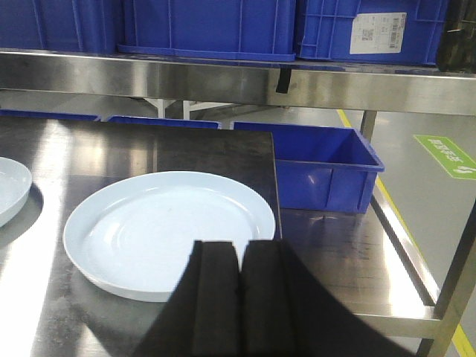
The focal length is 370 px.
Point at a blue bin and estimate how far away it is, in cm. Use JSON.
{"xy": [205, 29], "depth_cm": 74.2}
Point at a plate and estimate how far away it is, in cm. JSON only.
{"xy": [129, 236], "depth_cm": 35.1}
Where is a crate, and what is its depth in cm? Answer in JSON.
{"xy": [328, 166], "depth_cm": 108.2}
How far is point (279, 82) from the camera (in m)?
0.585
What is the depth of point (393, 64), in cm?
74.7
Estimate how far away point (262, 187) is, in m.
0.442
